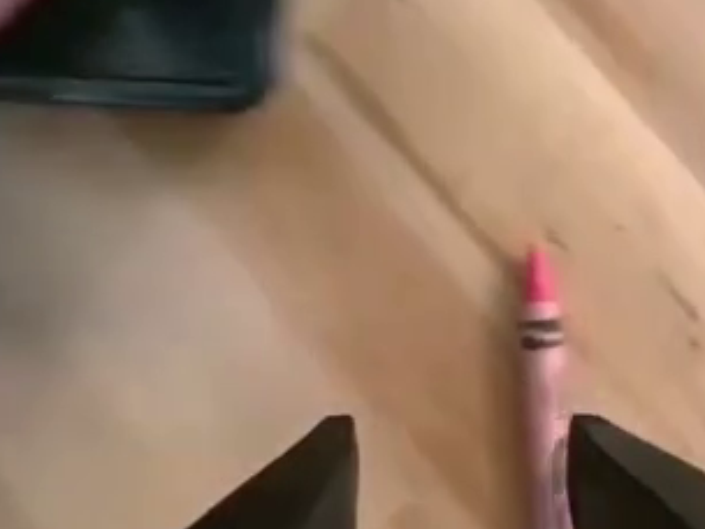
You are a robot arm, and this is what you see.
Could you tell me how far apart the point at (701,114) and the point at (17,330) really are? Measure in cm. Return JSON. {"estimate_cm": 16.6}
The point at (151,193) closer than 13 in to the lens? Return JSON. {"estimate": true}
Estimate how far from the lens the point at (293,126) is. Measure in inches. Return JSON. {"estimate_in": 7.0}
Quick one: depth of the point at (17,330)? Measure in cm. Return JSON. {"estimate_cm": 18.2}
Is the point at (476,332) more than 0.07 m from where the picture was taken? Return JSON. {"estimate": true}
